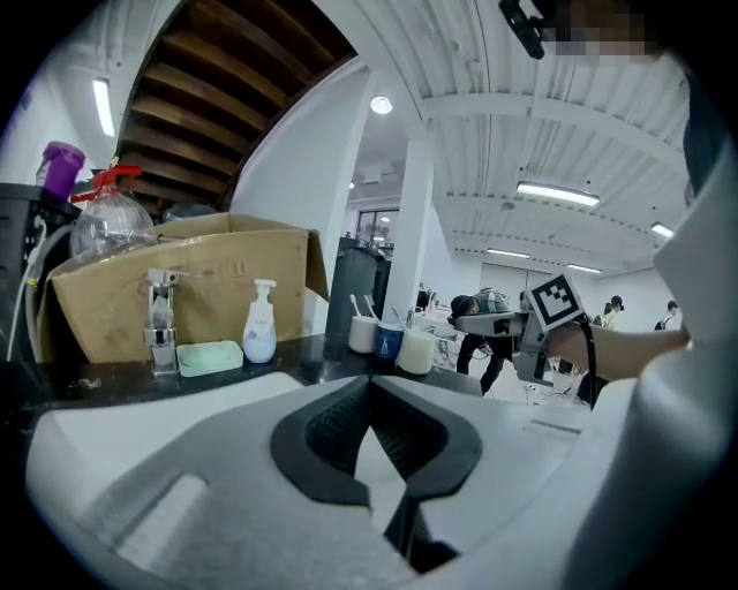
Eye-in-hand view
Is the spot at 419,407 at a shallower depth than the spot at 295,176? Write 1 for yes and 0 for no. 1
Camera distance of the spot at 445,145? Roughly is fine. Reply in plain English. That's 169 cm.
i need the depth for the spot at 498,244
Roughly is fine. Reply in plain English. Roughly 375 cm.
